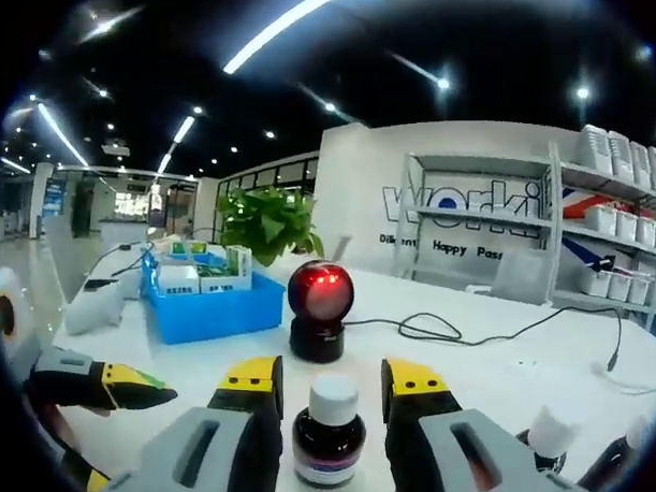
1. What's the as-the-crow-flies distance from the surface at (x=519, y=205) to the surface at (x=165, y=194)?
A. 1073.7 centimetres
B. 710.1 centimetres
B
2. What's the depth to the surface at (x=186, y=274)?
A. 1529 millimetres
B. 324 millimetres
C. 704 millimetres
B
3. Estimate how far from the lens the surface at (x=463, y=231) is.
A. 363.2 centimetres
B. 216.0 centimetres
B
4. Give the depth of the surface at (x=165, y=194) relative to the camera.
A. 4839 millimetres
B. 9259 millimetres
A
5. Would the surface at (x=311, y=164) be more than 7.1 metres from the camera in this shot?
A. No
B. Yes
A
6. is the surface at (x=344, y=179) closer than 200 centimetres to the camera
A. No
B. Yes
A
